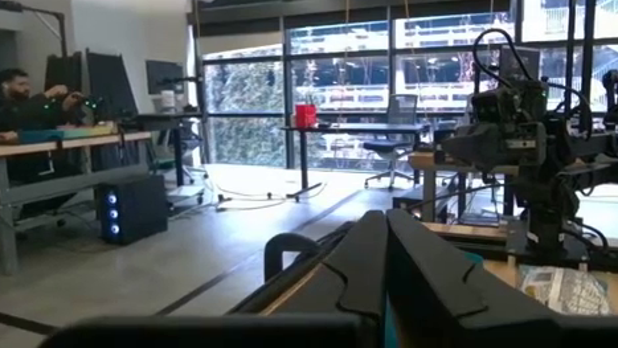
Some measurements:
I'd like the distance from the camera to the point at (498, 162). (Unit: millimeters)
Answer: 568 mm.
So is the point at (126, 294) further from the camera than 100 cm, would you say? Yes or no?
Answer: Yes.
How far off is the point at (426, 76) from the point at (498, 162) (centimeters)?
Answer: 425.5 cm.
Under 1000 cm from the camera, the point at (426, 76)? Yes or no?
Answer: Yes.
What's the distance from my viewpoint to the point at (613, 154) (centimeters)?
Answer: 77.1 cm.
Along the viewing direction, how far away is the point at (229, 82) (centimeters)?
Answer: 557.9 cm.
